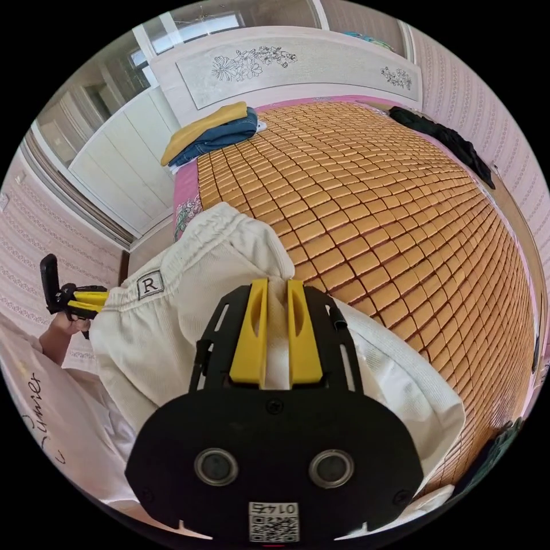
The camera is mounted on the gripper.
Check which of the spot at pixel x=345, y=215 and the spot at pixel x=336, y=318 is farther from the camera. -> The spot at pixel x=345, y=215
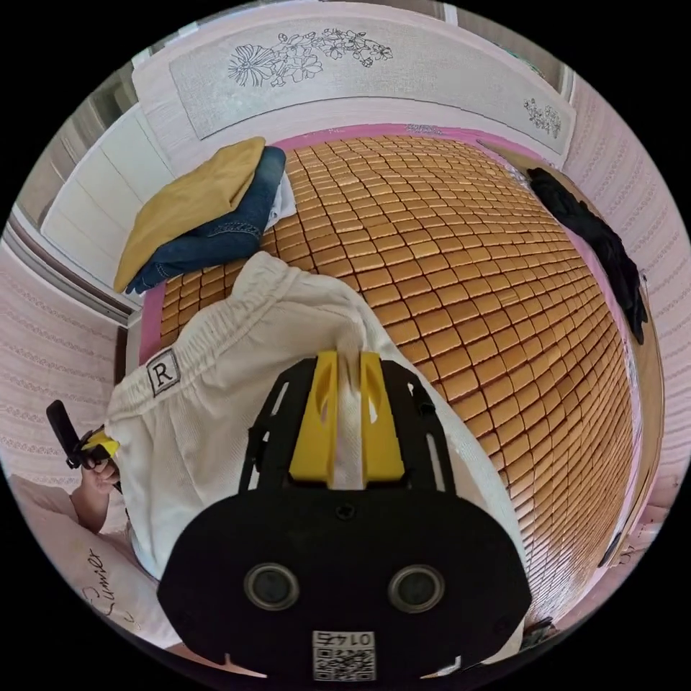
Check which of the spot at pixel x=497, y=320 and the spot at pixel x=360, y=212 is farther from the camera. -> The spot at pixel x=360, y=212
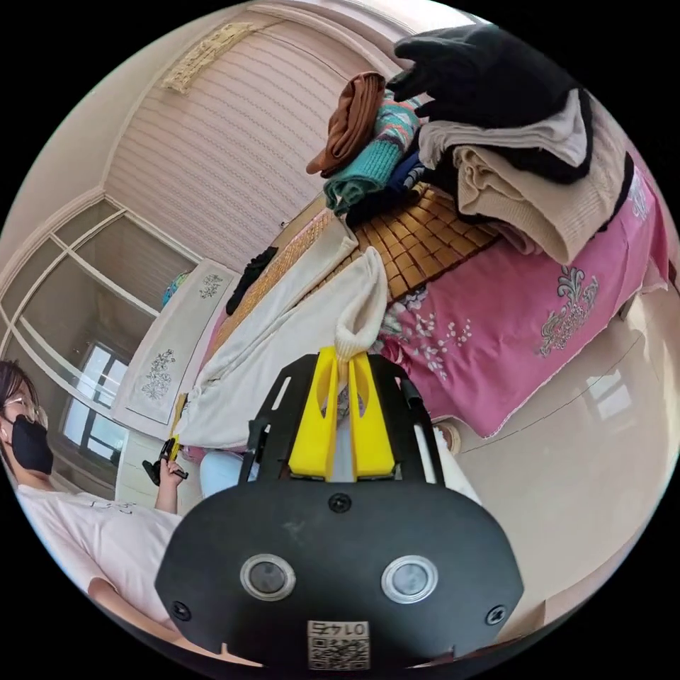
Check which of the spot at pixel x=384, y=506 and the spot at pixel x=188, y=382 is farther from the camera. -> The spot at pixel x=188, y=382
